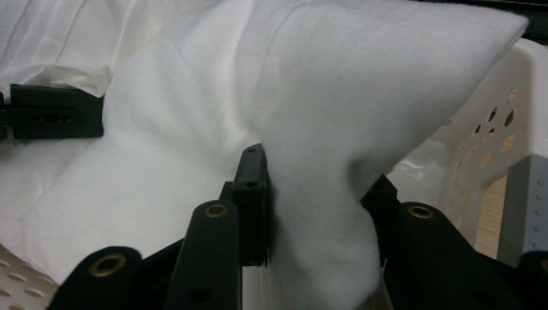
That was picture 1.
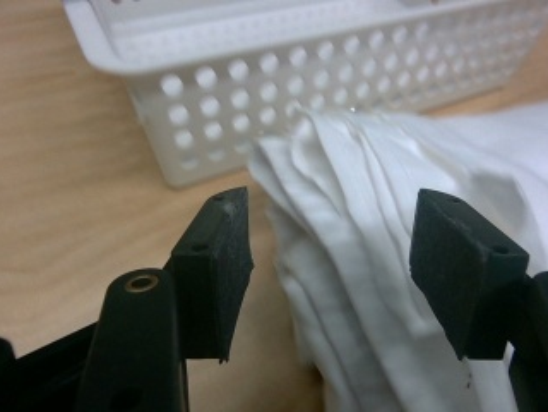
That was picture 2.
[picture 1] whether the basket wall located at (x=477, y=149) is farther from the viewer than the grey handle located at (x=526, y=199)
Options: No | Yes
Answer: Yes
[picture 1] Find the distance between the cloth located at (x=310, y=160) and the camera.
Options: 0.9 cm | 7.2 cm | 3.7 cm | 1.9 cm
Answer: 7.2 cm
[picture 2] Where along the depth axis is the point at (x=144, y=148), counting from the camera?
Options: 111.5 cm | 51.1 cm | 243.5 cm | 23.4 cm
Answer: 23.4 cm
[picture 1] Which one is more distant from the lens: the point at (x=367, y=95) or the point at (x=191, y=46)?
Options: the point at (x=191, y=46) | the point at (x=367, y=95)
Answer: the point at (x=191, y=46)
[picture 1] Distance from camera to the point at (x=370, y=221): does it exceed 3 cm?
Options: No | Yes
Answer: Yes
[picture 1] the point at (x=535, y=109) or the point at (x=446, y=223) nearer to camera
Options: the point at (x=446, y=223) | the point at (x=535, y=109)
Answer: the point at (x=446, y=223)
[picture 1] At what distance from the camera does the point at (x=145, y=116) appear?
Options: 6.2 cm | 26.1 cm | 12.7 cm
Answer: 12.7 cm
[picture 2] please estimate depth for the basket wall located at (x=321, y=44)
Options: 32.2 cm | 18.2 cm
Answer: 18.2 cm
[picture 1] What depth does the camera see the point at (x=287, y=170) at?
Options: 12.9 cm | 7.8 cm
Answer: 7.8 cm
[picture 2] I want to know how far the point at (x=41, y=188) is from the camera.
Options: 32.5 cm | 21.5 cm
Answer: 21.5 cm
